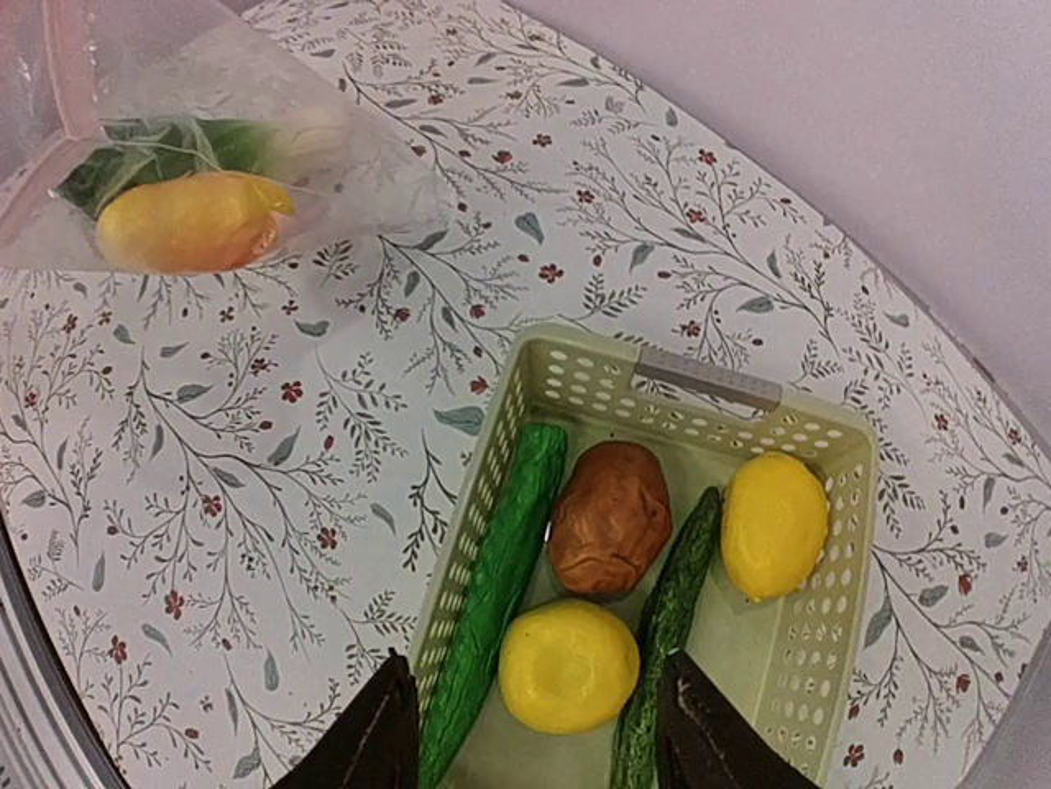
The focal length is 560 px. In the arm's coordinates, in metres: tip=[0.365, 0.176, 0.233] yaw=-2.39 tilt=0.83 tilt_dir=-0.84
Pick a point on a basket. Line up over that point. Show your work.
Basket: at (779, 656)
Spot straight below the gripper: (528, 636)
Error right in the image ≈ 0.149 m
Error up in the image ≈ -0.027 m
Image right, in the arm's axes = (cos(yaw), sin(yaw)) = (cos(-2.39), sin(-2.39)) = (-0.731, -0.683)
Image up, in the arm's axes = (-sin(yaw), cos(yaw)) = (0.683, -0.731)
Move = error right * image right + error up * image up = 0.149 * (-0.731, -0.683) + (-0.027) * (0.683, -0.731) = (-0.127, -0.082) m
Goal = tip + move = (0.365, 0.176) + (-0.127, -0.082) = (0.238, 0.094) m
Length of the move = sqrt((-0.127)^2 + (-0.082)^2) = 0.151 m
Lined up before the move (within 0.02 m)? 0.151 >= 0.02, so no
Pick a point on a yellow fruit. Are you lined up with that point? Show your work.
Yellow fruit: at (567, 653)
Spot straight below the gripper: (528, 636)
Error right in the image ≈ 0.019 m
Error up in the image ≈ -0.009 m
Image right, in the arm's axes = (cos(yaw), sin(yaw)) = (cos(-2.39), sin(-2.39)) = (-0.731, -0.683)
Image up, in the arm's axes = (-sin(yaw), cos(yaw)) = (0.683, -0.731)
Move = error right * image right + error up * image up = 0.019 * (-0.731, -0.683) + (-0.009) * (0.683, -0.731) = (-0.020, -0.006) m
Goal = tip + move = (0.365, 0.176) + (-0.020, -0.006) = (0.345, 0.170) m
Length of the move = sqrt((-0.020)^2 + (-0.006)^2) = 0.021 m
Lined up (within 0.02 m)? 0.021 >= 0.02, so no
